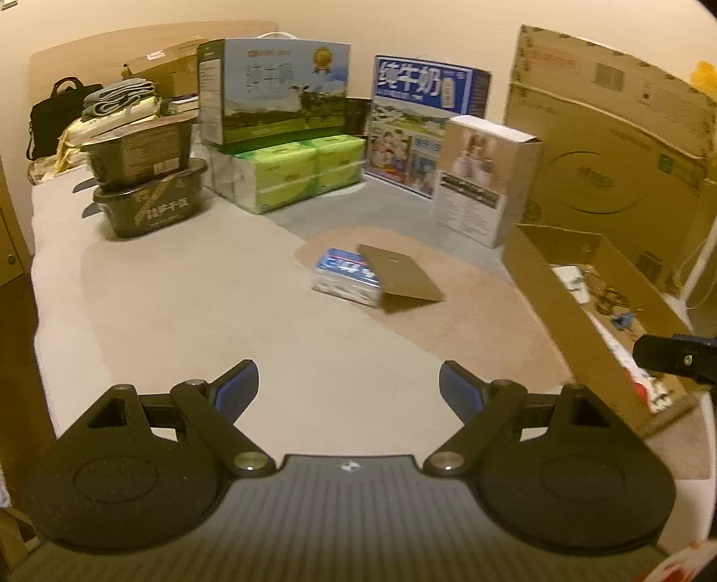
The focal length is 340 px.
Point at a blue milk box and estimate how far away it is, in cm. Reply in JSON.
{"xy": [342, 273], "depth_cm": 36.7}
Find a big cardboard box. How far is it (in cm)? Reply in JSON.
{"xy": [533, 247], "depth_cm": 38.3}
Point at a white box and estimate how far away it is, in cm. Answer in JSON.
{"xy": [489, 162], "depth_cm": 44.8}
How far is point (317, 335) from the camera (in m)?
0.332
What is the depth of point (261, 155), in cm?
50.0
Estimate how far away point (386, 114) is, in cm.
62.4
